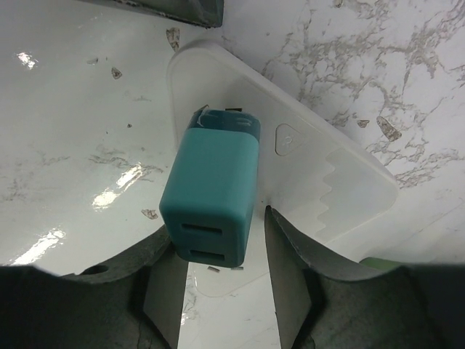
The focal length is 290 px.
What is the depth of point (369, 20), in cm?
15.6
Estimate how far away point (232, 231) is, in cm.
8.7
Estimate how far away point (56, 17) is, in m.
0.126
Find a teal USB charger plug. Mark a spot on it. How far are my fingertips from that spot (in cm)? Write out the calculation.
Where the fingertips would meet: at (227, 214), depth: about 14.9 cm
Teal USB charger plug: at (207, 201), depth: about 8.4 cm
Ahead = object depth - fingertip depth = 8.4 - 14.9 = -6.5 cm
Right of the fingertips: about -0.5 cm
Down from the fingertips: about -1.3 cm
Distance = sqrt(ahead^2 + right^2 + down^2) = sqrt((-6.5)^2 + (-0.5)^2 + (-1.3)^2) = 6.6 cm
